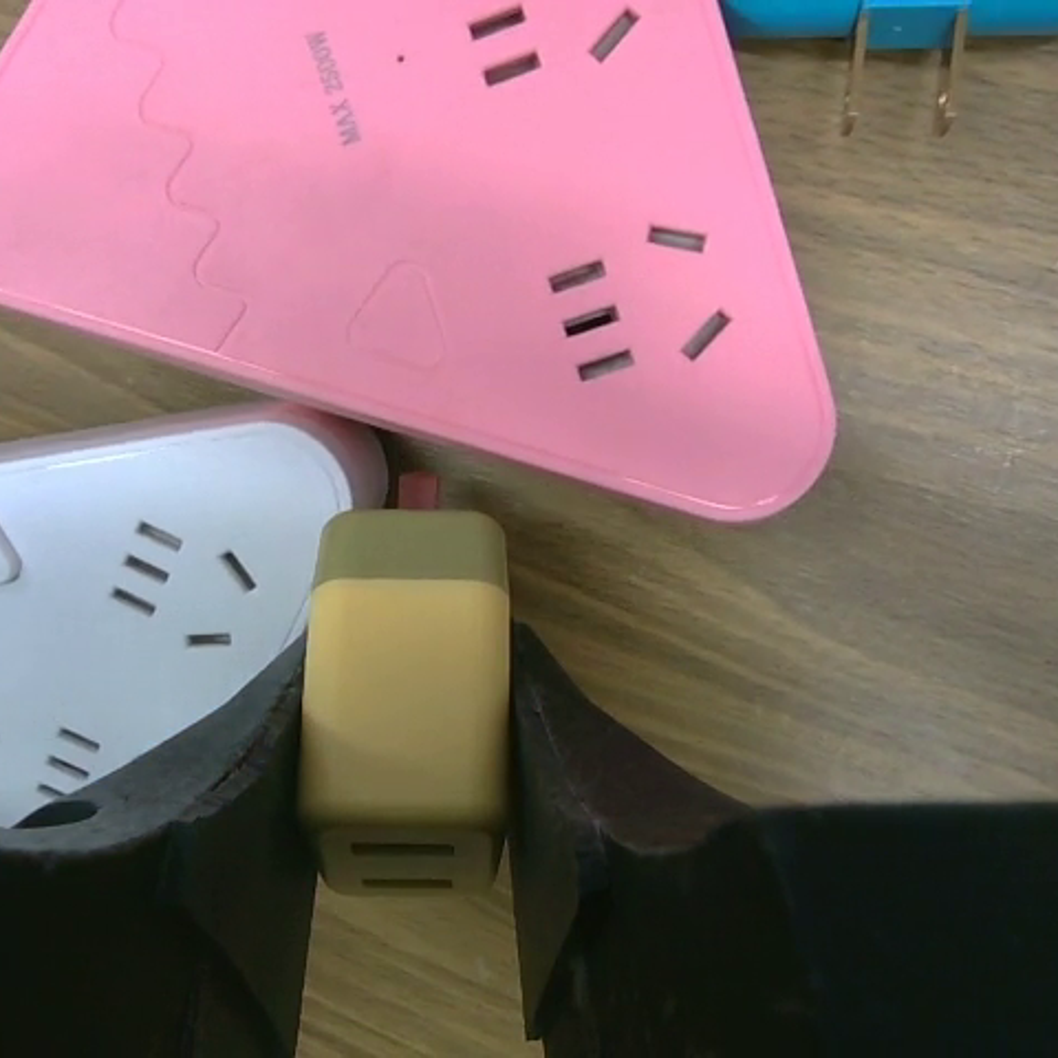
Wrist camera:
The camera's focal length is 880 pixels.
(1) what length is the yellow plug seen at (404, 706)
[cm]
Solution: Around 5 cm long.
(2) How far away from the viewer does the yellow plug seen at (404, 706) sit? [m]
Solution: I'd say 0.11 m.
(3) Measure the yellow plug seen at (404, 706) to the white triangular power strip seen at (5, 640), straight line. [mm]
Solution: ~79 mm
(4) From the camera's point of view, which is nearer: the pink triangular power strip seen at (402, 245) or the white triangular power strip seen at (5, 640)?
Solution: the pink triangular power strip
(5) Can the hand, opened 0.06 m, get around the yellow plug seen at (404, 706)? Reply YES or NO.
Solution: YES.
